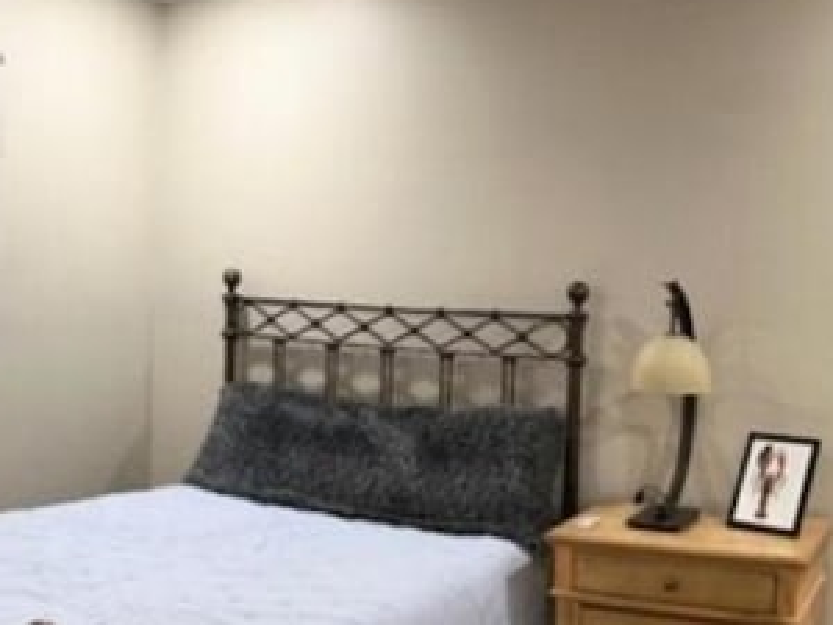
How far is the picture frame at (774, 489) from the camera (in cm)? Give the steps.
Edges: (785, 434), (762, 532)
Real size ≈ 28.5 cm
Size in the image = √((785 - 762)² + (532 - 434)²) = 101 px
Focal length ≈ 1280 px
Distance = focal length · real size / size in the image = 1280 · 28.5 / 101 = 361.2 cm
